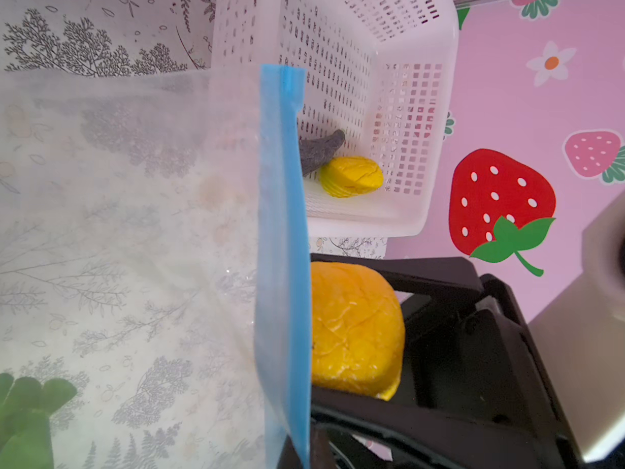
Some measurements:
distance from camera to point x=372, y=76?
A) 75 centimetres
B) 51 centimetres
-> B
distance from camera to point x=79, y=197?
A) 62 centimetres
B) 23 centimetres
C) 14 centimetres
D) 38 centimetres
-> B
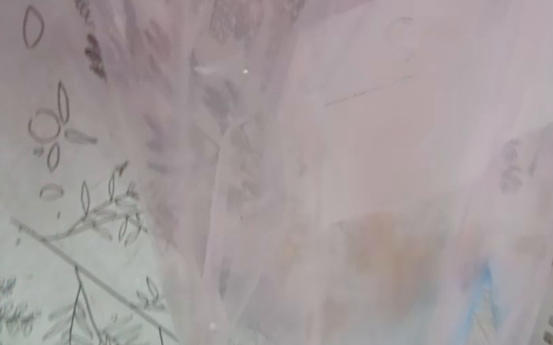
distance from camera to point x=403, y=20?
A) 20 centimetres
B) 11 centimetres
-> A
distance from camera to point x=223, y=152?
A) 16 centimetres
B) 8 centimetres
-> A
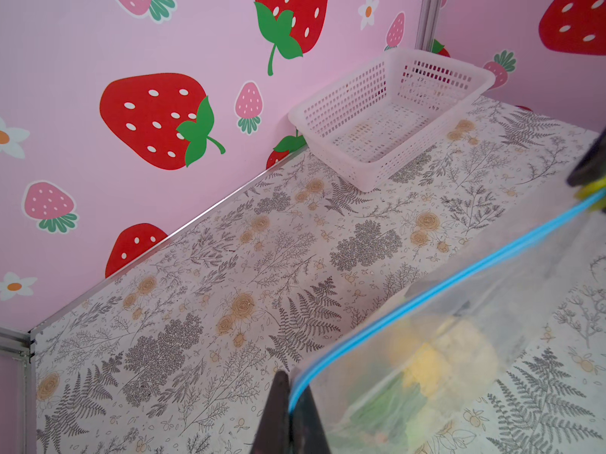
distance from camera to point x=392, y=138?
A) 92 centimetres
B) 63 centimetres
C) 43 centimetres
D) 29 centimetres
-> B
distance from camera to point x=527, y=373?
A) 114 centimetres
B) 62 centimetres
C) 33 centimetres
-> C
